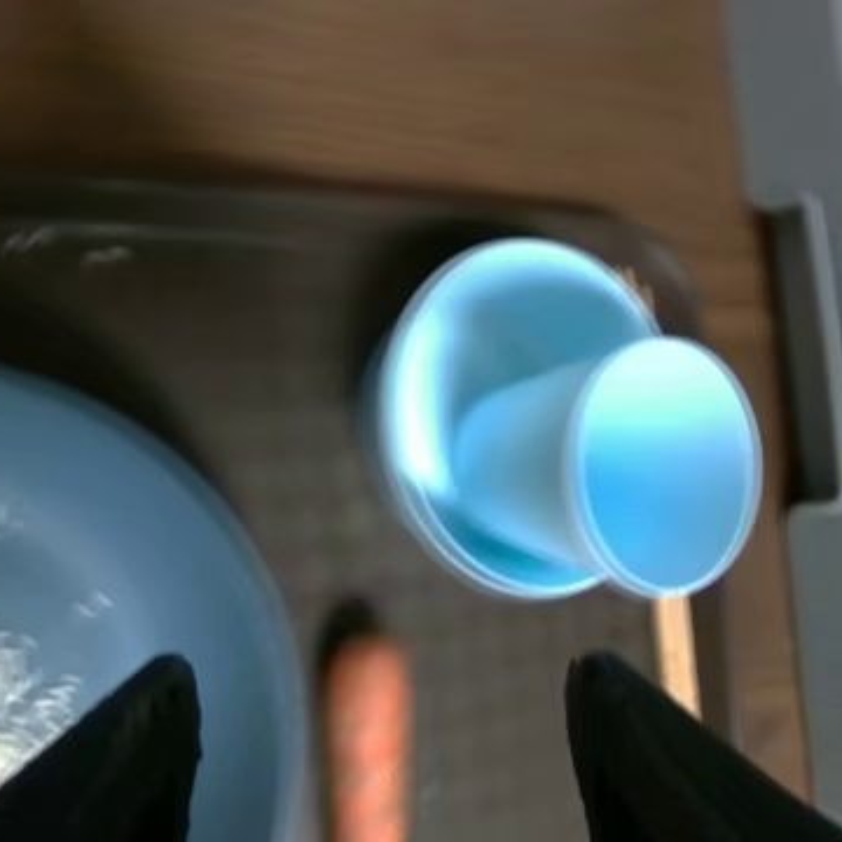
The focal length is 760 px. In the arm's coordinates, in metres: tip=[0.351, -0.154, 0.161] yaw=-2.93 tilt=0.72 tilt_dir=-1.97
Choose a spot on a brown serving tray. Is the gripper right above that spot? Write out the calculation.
Brown serving tray: pixel (199, 300)
Going straight down, the gripper lands at: (153, 582)
Offset right in the image ≈ 0.014 m
Offset up in the image ≈ 0.092 m
Image right, in the arm's axes = (cos(yaw), sin(yaw)) = (cos(-2.93), sin(-2.93)) = (-0.978, -0.210)
Image up, in the arm's axes = (-sin(yaw), cos(yaw)) = (0.210, -0.978)
Move = offset right × image right + offset up × image up = 0.014 × (-0.978, -0.210) + 0.092 × (0.210, -0.978) = (0.006, -0.093) m
Goal = tip + move = (0.351, -0.154) + (0.006, -0.093) = (0.357, -0.247) m
Length of the move = √(0.006² + (-0.093)²) = 0.093 m
Lined up (within 0.02 m)? 0.093 ≥ 0.02, so no
